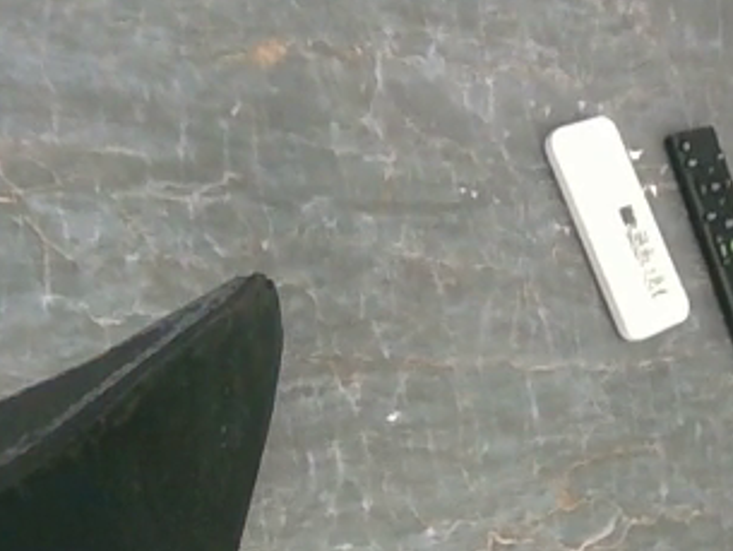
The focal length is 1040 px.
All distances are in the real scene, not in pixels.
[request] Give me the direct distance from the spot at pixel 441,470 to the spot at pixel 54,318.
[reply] Best guess: 196mm.
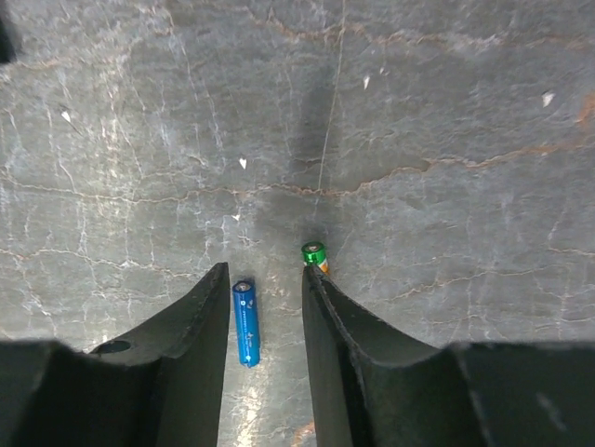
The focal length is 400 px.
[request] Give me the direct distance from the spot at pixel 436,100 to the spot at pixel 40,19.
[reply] Best guess: 152mm.
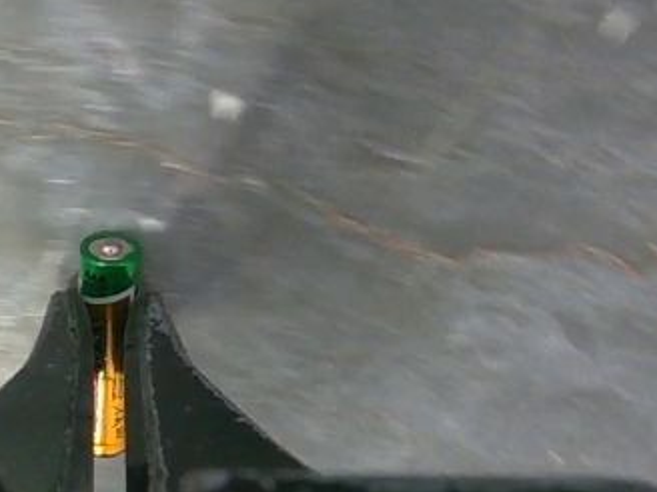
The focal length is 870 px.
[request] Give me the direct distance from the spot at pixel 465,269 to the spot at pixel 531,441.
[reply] Best guess: 42mm.
